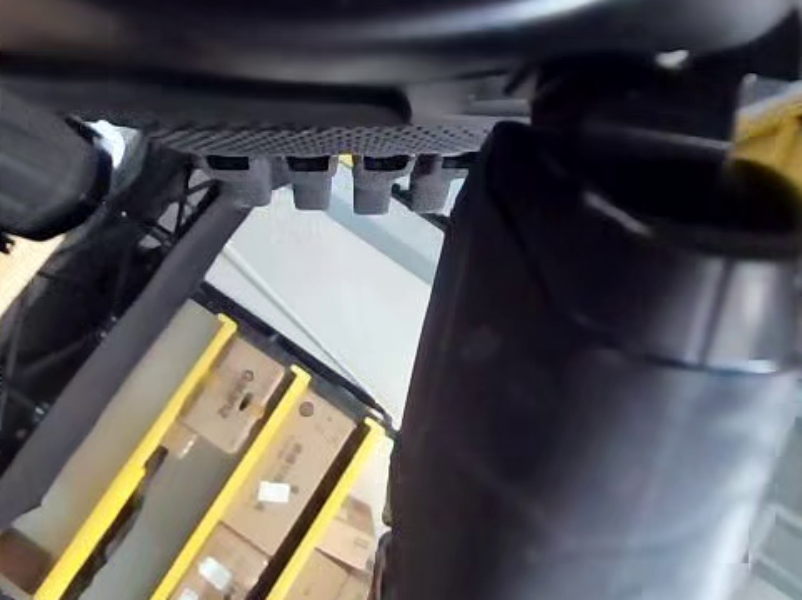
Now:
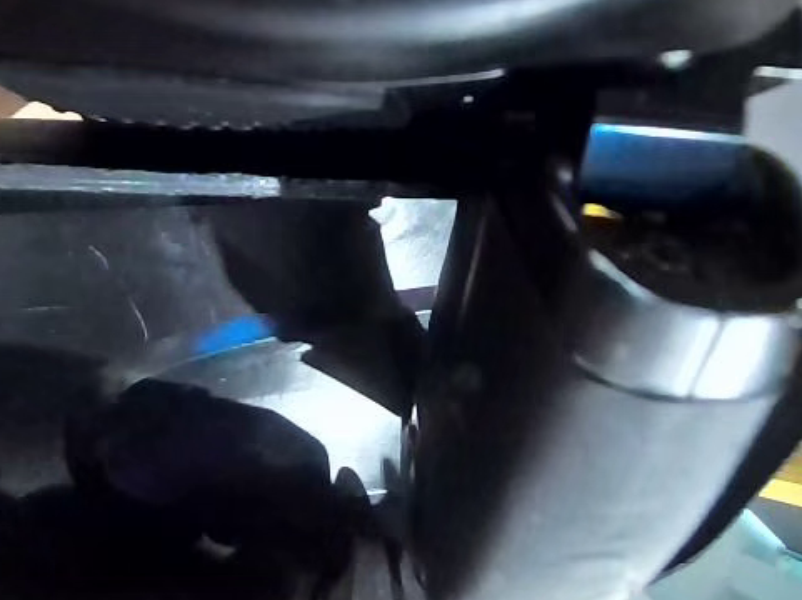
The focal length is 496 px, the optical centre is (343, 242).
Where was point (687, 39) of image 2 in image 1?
on the gripper
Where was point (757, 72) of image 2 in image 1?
on the gripper
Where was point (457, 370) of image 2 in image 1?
on the gripper
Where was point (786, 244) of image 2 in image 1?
on the gripper
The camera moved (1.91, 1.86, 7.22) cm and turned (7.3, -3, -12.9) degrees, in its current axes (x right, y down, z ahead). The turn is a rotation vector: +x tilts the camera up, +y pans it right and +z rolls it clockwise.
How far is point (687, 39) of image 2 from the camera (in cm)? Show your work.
Match in image 1: it moves with the camera, so can't triangulate
Depth by eye ≈ 5.0 cm
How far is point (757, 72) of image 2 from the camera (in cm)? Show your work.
Match in image 1: it moves with the camera, so can't triangulate
Depth by eye ≈ 5.3 cm
